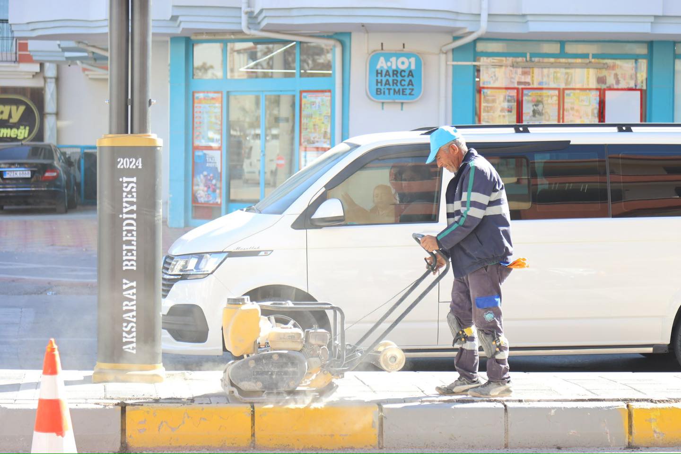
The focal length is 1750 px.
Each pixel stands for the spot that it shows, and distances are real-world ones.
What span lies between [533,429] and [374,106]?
21.7 meters

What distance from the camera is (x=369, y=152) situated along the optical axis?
13.0 metres

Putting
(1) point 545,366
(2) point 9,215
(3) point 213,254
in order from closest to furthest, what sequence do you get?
1. (3) point 213,254
2. (1) point 545,366
3. (2) point 9,215

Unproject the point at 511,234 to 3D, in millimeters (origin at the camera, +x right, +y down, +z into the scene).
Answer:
(1243, 57, 12711)

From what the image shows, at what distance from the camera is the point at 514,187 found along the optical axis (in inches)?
518

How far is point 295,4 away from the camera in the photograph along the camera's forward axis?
29141 mm

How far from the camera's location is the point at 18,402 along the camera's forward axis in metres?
9.71

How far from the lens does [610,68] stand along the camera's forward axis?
32.0 meters

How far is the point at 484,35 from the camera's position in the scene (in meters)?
30.9

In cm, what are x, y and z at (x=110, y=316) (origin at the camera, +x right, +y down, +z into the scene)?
(-141, 55, 1074)

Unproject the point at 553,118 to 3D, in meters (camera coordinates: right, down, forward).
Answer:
(3.91, -1.99, 32.19)

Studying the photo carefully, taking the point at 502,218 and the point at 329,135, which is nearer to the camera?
the point at 502,218

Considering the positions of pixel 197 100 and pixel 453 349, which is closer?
pixel 453 349

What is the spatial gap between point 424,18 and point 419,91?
2197mm

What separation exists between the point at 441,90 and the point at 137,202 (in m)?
20.8

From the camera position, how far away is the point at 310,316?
12258 mm

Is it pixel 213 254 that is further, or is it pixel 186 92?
pixel 186 92

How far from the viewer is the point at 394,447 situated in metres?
9.79

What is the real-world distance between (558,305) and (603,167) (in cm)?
116

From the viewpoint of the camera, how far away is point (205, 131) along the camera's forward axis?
33.7 metres

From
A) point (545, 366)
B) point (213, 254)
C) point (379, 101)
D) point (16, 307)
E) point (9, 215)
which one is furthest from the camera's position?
point (9, 215)

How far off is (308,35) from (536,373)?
20.5 metres

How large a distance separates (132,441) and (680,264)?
17.4 ft
